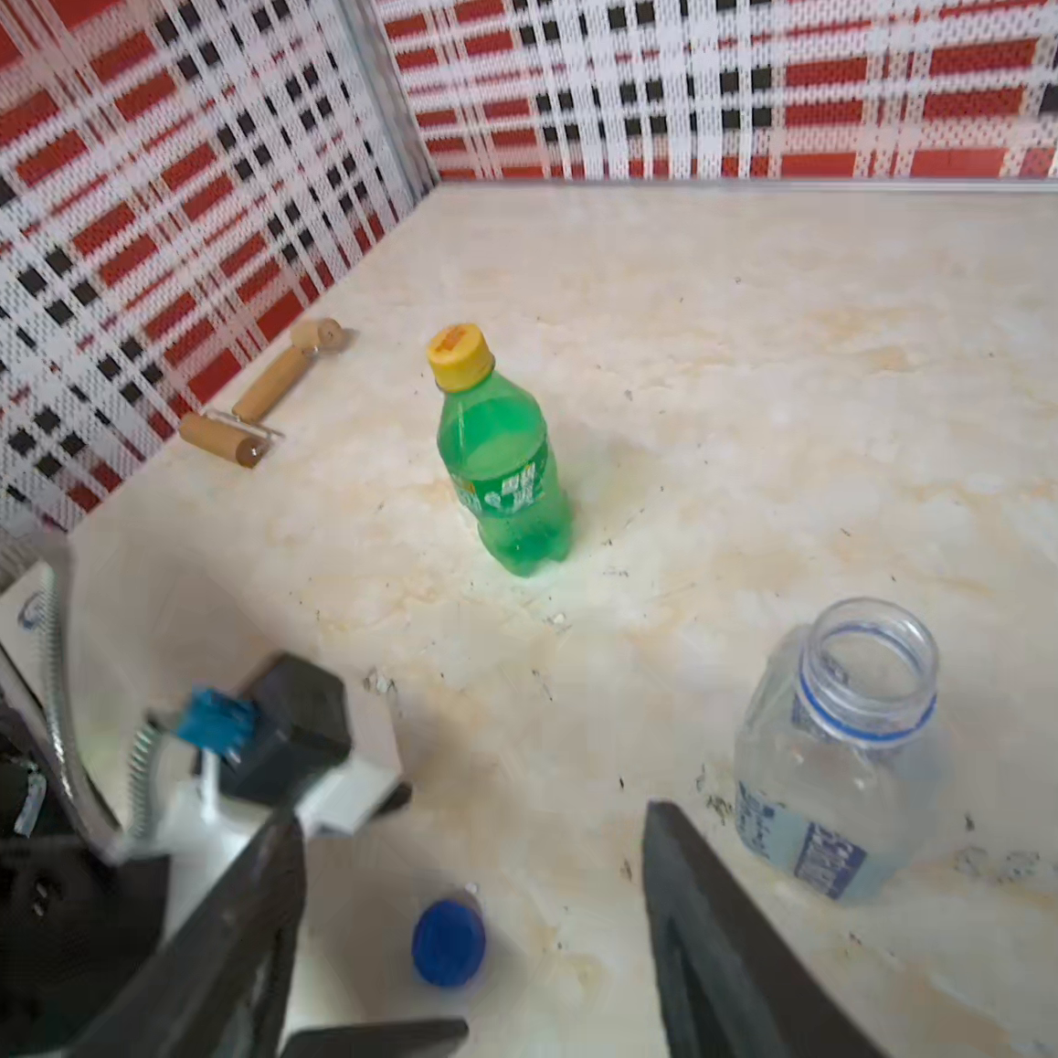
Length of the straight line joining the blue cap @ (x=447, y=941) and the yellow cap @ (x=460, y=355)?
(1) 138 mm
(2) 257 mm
(2)
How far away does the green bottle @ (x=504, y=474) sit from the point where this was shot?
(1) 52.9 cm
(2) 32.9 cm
(2)
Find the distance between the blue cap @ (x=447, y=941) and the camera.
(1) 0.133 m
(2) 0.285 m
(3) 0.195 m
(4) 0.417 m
(2)
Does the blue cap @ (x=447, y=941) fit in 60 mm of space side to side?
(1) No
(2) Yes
(2)
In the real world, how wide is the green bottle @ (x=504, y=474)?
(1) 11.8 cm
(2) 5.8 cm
(2)
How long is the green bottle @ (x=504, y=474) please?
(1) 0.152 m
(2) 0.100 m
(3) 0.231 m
(1)
